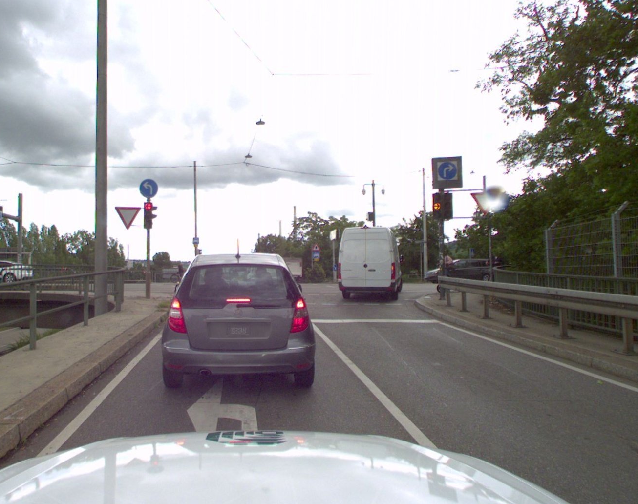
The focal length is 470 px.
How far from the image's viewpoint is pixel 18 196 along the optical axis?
3761cm

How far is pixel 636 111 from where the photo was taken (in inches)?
454

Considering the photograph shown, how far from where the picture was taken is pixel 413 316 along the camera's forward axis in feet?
41.2

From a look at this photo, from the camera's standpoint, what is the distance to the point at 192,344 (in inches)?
197

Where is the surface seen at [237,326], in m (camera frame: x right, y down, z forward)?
(-0.92, 0.81, 5.09)

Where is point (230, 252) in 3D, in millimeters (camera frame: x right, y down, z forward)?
(-1205, 2, 6164)

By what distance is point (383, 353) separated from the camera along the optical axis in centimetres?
765

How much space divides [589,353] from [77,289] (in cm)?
1424

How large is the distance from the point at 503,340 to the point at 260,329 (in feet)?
18.2

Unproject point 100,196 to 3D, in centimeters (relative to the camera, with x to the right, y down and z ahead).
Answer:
(-543, -136, 1098)

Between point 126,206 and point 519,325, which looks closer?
point 519,325

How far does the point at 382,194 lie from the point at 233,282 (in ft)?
78.1

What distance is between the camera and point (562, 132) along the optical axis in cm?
1887

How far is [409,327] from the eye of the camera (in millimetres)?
10499

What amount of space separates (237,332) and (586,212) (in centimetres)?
1239

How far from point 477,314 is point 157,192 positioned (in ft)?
32.9

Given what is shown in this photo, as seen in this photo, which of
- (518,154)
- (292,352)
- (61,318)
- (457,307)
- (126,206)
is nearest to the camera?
(292,352)

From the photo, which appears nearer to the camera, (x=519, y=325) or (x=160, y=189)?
(x=519, y=325)

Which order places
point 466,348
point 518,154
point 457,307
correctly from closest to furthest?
point 466,348, point 457,307, point 518,154

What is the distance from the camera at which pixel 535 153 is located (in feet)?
66.5

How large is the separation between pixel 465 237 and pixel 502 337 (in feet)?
153

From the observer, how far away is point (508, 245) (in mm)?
18110

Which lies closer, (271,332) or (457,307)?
(271,332)
